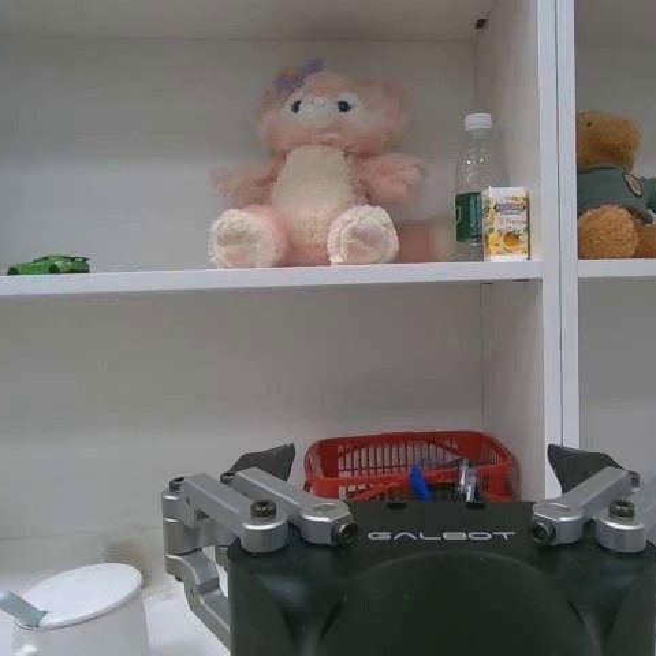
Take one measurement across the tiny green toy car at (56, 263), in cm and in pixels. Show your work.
Physical size: about 7.9 cm
Opposite edges: (11, 265), (87, 263)
Apparent size = sqrt((87 - 11)^2 + (265 - 263)^2) = 76 px
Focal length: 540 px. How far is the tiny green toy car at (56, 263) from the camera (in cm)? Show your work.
Distance from the camera = focal length * physical size / apparent size = 540 * 7.9 / 76 = 56.1 cm
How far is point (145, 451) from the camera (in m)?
0.739
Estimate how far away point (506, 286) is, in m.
0.657
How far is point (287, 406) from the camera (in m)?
0.757
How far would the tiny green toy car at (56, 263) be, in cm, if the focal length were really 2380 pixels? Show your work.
Distance from the camera = focal length * physical size / apparent size = 2380 * 7.9 / 76 = 247.4 cm
